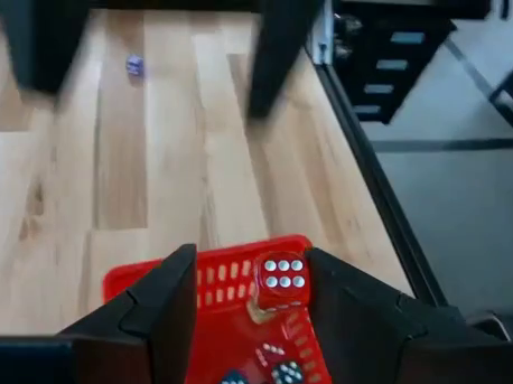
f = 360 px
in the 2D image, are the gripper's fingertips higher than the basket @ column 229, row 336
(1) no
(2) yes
2

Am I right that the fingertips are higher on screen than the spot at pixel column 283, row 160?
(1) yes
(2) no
2

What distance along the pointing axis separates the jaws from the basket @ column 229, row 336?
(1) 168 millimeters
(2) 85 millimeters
2

